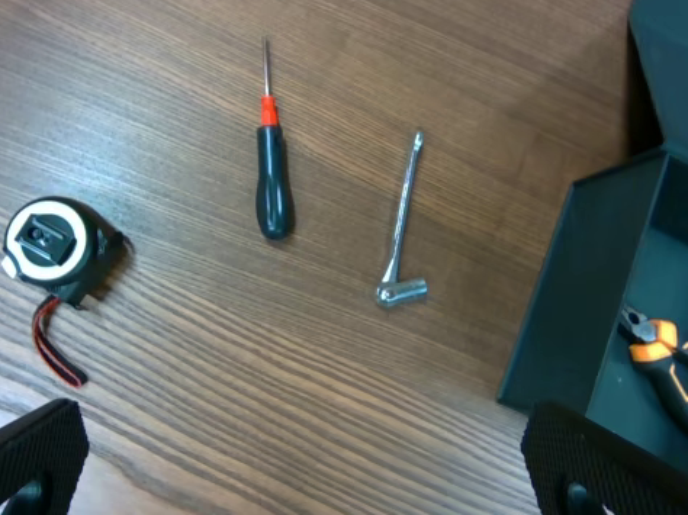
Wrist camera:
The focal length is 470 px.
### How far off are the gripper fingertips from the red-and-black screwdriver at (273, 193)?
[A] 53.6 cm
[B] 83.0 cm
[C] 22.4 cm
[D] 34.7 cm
C

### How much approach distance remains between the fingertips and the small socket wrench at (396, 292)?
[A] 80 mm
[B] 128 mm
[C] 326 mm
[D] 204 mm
D

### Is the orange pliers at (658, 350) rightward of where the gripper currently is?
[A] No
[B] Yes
B

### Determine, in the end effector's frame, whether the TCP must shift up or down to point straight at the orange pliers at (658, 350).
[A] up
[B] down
B

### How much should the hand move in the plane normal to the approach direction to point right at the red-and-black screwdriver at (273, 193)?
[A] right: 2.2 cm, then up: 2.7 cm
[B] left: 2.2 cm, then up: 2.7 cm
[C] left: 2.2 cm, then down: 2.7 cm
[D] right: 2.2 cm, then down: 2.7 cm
C

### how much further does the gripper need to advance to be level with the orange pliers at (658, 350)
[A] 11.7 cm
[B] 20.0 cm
B

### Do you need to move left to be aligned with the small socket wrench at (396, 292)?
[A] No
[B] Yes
A

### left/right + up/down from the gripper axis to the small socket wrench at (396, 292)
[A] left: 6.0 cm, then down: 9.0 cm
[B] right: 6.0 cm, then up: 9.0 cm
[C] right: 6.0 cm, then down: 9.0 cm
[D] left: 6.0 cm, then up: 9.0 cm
C

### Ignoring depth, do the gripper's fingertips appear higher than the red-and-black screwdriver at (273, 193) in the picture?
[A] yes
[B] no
B

